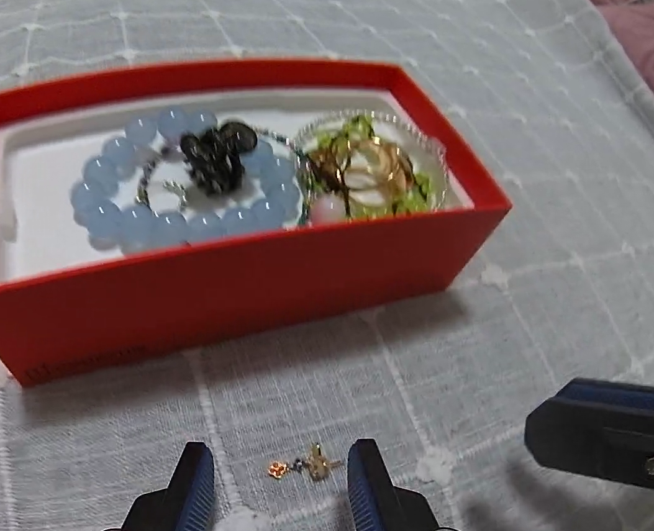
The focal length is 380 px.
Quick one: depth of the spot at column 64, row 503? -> Approximately 10.6 centimeters.
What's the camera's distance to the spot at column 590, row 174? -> Close to 31.8 centimeters.
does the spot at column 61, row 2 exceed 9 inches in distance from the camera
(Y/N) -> Y.
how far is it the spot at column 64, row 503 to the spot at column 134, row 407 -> roughly 4.0 centimeters
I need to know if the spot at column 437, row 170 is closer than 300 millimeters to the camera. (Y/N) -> Y.
